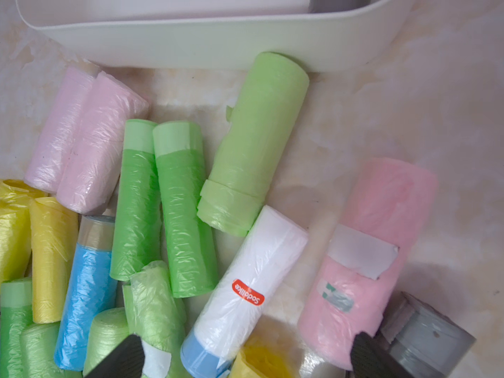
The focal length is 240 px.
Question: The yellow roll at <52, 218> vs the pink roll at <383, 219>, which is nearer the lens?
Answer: pink roll

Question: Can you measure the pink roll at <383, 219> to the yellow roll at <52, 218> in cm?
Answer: 32

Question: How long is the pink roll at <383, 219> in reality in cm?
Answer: 13

